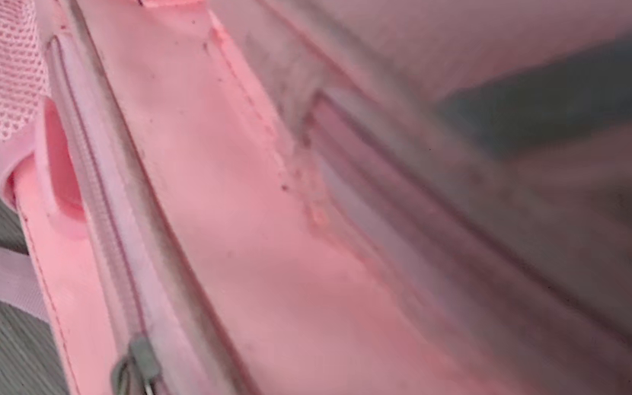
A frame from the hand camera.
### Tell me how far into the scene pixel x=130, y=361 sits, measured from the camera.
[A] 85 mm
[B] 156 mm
A

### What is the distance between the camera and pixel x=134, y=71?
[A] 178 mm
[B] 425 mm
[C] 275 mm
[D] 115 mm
D

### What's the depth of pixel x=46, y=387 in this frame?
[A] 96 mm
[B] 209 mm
B

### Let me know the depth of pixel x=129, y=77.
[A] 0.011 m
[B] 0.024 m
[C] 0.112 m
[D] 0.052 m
C

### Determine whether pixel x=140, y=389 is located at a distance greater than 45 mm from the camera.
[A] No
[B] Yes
B

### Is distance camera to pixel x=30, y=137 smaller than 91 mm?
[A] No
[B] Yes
A

